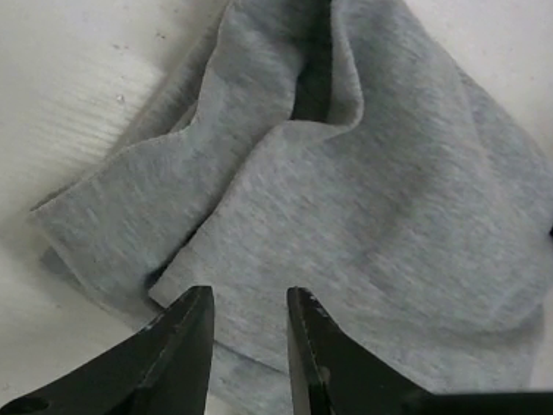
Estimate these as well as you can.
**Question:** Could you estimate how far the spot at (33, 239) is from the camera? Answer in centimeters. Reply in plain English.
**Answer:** Looking through the camera, the spot at (33, 239) is about 17.1cm away.

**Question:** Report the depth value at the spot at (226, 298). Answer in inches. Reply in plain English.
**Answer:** Seen from the camera, the spot at (226, 298) lies at a depth of 7.3in.

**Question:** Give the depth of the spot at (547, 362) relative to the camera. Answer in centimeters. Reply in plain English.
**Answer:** The spot at (547, 362) lies at roughly 28.3cm from the camera.

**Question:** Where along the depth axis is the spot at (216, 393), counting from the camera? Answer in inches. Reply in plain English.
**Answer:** The spot at (216, 393) is at a depth of 7.3in.

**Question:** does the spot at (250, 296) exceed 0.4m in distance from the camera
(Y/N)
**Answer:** N

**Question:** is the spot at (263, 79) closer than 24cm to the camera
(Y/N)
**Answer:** Y

